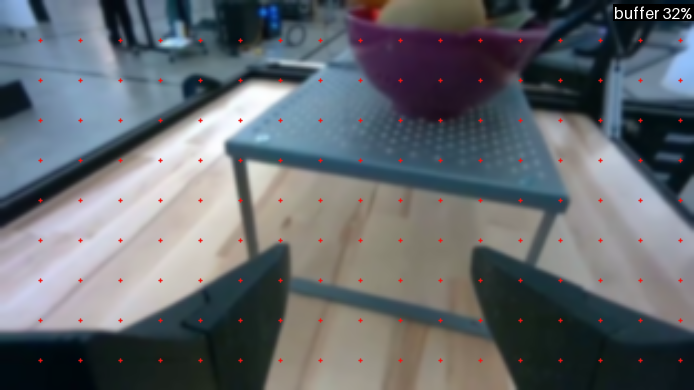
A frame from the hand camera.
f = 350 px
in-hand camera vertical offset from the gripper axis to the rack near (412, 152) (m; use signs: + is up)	0.002
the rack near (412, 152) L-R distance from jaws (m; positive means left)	-0.033
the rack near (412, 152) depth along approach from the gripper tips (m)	0.146
